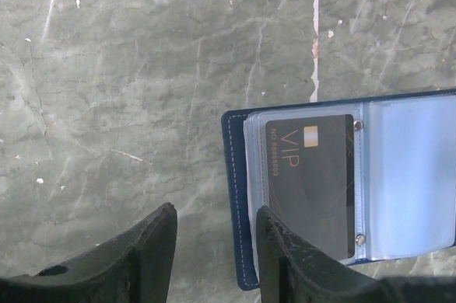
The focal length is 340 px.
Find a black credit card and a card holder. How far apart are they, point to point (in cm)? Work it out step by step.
Black credit card: pixel (309, 142), depth ≈ 18.2 cm
Card holder: pixel (419, 166), depth ≈ 20.0 cm
Offset across the image ≈ 7.1 cm
Depth offset = 20.0 - 18.2 = 1.8 cm
Distance = sqrt(offset across the image^2 + depth offset^2) = sqrt(7.1^2 + 1.8^2) = 7.3 cm
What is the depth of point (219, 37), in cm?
17.7
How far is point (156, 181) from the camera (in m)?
0.181
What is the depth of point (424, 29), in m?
0.202
